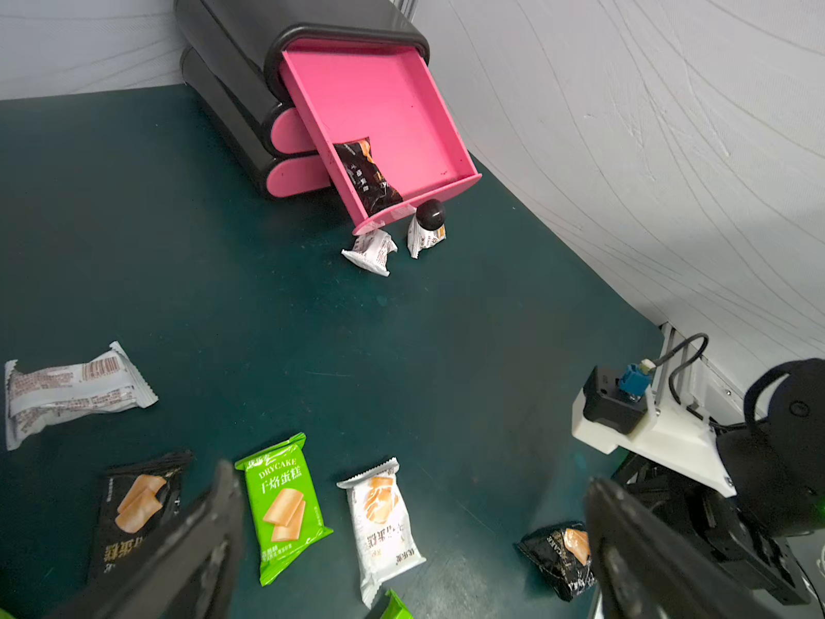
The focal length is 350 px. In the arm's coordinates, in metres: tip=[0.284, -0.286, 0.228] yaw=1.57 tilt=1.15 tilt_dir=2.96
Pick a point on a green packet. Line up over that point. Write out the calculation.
Green packet: pixel (288, 519)
Spot straight below the gripper: (304, 546)
Error right in the picture ~ -0.014 m
Error up in the picture ~ 0.015 m
Picture right, in the arm's axes = (cos(yaw), sin(yaw)) = (cos(1.57), sin(1.57)) = (0.001, 1.000)
Picture up, in the arm's axes = (-sin(yaw), cos(yaw)) = (-1.000, 0.001)
Move = error right * picture right + error up * picture up = -0.014 * (0.001, 1.000) + 0.015 * (-1.000, 0.001) = (-0.015, -0.014) m
New position = tip + move = (0.284, -0.286) + (-0.015, -0.014) = (0.269, -0.300) m
Length of the move = sqrt((-0.015)**2 + (-0.014)**2) = 0.021 m
Lined up before moving (within 0.02 m)? 0.021 >= 0.02, so no
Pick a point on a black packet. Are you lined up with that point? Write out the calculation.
Black packet: pixel (116, 542)
Spot straight below the gripper: (304, 546)
Error right in the picture ~ -0.112 m
Error up in the picture ~ -0.001 m
Picture right, in the arm's axes = (cos(yaw), sin(yaw)) = (cos(1.57), sin(1.57)) = (0.001, 1.000)
Picture up, in the arm's axes = (-sin(yaw), cos(yaw)) = (-1.000, 0.001)
Move = error right * picture right + error up * picture up = -0.112 * (0.001, 1.000) + (-0.001) * (-1.000, 0.001) = (0.001, -0.112) m
New position = tip + move = (0.284, -0.286) + (0.001, -0.112) = (0.285, -0.398) m
Length of the move = sqrt(0.001**2 + (-0.112)**2) = 0.112 m
Lined up (within 0.02 m)? 0.112 >= 0.02, so no
